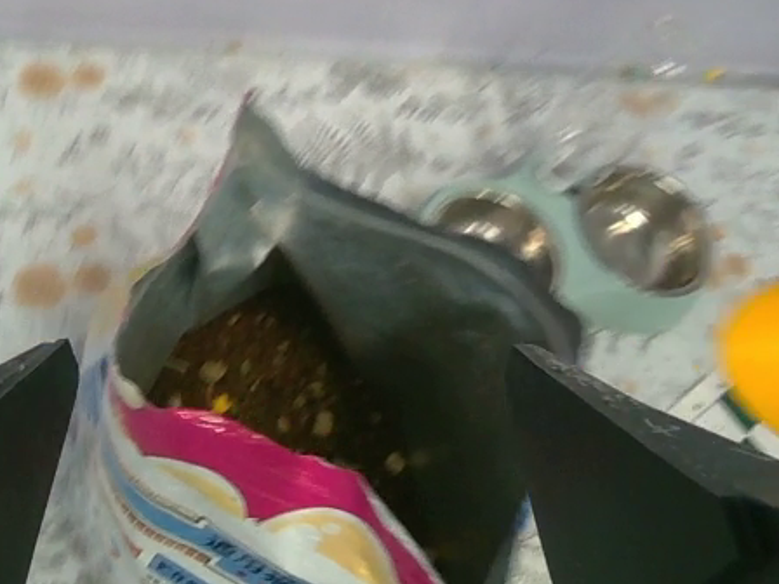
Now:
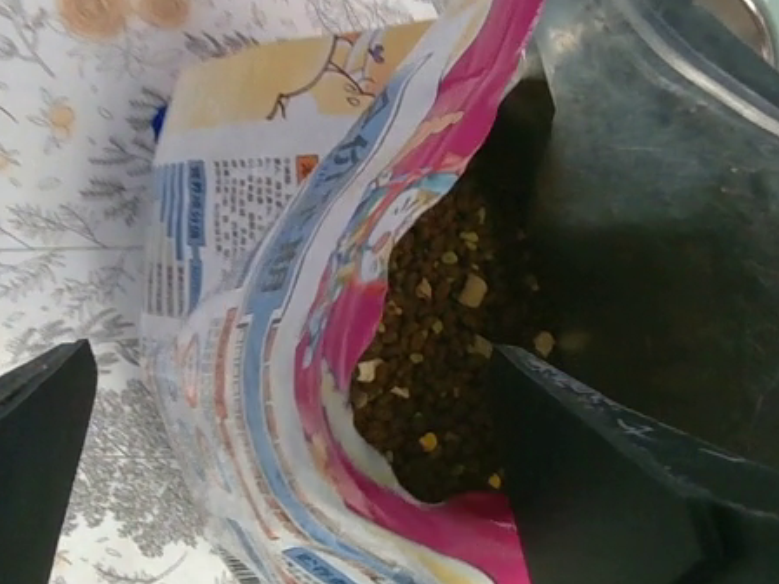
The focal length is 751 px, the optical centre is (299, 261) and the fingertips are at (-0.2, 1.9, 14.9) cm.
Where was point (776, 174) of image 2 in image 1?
[420, 262]
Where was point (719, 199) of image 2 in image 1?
[413, 292]
